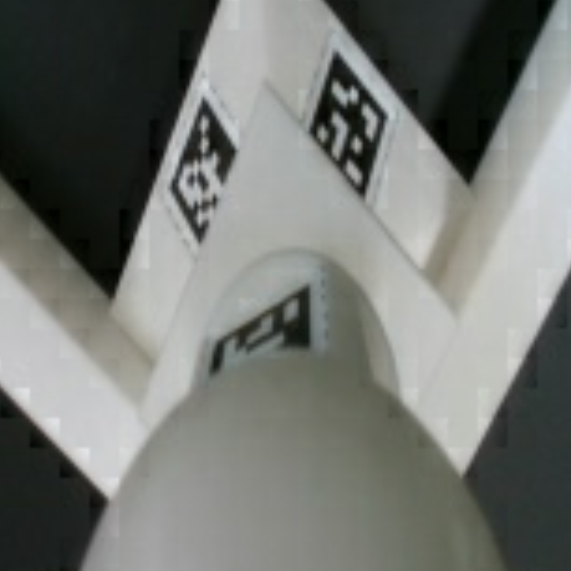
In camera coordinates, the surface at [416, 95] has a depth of eight inches.
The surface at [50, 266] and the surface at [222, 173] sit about two inches from each other.
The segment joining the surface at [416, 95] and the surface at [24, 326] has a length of five inches.
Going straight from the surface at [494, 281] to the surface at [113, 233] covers five inches.
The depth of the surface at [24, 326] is seven inches.
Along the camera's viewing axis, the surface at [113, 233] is eight inches out.
